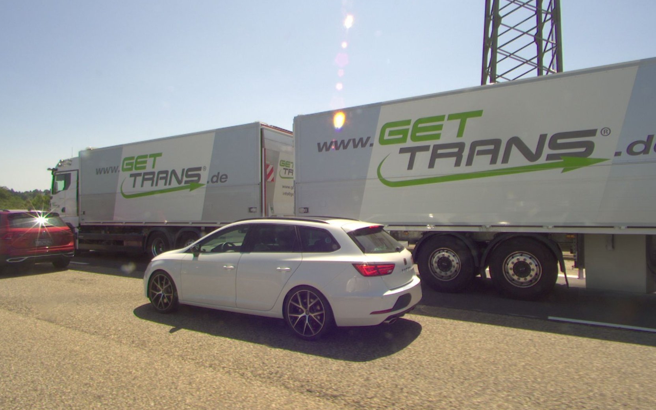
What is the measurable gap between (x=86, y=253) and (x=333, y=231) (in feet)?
44.6

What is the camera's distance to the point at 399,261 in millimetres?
4659

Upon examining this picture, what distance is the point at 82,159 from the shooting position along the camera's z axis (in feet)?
43.5

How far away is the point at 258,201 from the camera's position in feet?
31.2

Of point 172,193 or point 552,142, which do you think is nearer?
point 552,142

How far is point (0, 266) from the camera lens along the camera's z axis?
31.4ft

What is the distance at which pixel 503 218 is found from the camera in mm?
6942

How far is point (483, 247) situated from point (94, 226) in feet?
41.8

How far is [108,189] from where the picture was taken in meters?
12.6

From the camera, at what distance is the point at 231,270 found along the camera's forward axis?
515 cm

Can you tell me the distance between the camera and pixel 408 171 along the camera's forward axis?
24.9 ft

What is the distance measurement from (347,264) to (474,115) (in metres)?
4.12

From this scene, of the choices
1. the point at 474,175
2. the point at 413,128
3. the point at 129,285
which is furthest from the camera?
the point at 129,285

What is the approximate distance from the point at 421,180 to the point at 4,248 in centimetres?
1008

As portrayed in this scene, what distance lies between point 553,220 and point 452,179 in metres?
1.75

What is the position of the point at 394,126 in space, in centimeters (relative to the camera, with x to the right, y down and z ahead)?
(132, -150, 776)

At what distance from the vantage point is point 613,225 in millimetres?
5927

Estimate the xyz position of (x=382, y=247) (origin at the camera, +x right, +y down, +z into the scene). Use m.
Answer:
(0.67, 0.51, 4.78)

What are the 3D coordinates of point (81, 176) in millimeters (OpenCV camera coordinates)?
(-8517, -950, 13267)

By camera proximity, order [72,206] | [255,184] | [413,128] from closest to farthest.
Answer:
[413,128]
[255,184]
[72,206]

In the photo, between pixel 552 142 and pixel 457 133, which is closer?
pixel 552 142

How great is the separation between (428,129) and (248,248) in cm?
416

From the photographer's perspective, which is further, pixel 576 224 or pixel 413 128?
pixel 413 128
